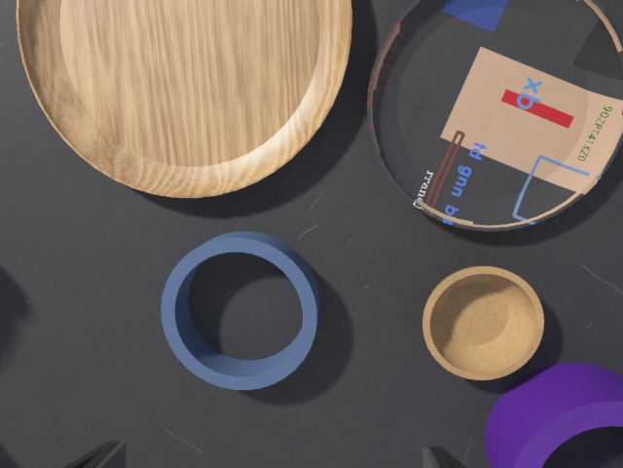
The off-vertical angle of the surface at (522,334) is 27 degrees.
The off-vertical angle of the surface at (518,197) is 74 degrees.
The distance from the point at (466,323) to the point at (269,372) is 12.3 cm.
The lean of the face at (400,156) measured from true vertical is 70 degrees.
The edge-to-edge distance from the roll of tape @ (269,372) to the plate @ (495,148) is 7.1 cm.
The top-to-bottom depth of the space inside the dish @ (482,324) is 1.8 cm.
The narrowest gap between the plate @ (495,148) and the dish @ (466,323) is 2.0 cm.
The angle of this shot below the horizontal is 80 degrees.
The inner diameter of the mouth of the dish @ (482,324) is 5.9 cm.
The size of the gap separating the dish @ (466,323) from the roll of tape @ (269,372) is 6.1 cm.
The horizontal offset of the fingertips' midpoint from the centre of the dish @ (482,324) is 9.6 cm.
